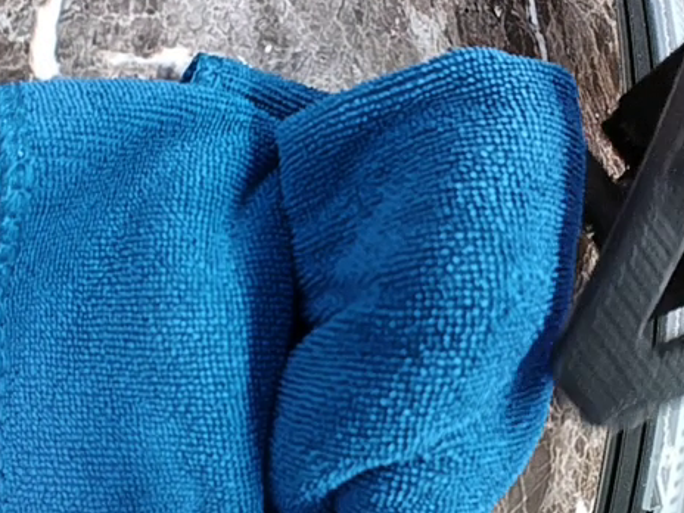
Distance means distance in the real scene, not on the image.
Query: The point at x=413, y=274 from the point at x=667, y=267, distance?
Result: 0.043 metres
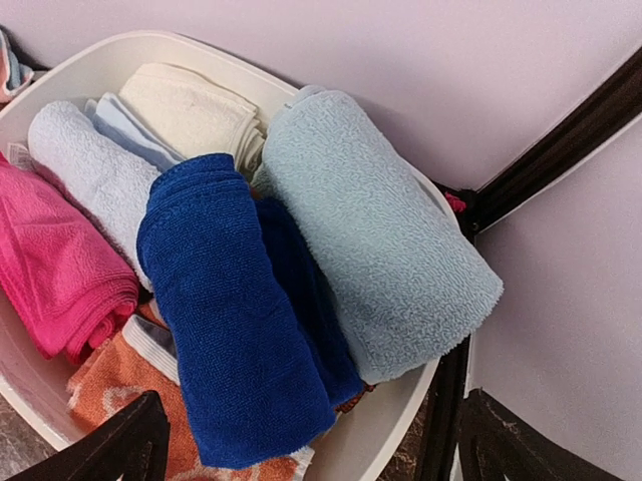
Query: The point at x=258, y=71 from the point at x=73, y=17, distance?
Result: 0.231 metres
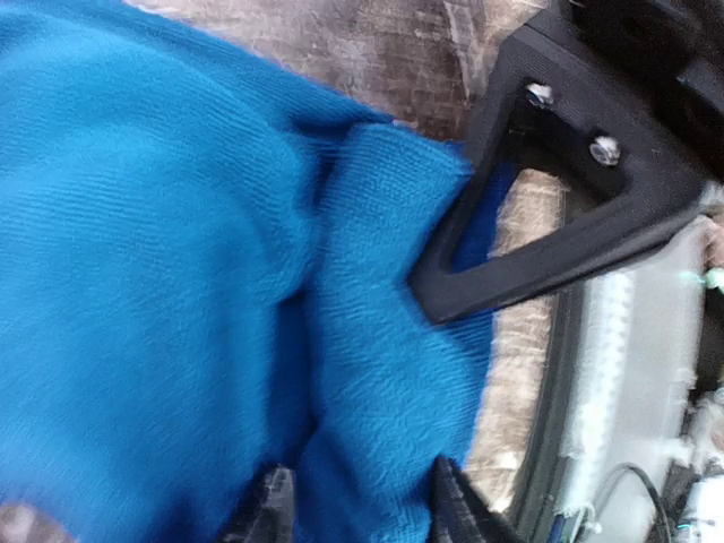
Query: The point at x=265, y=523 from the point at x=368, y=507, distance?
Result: 0.023 metres
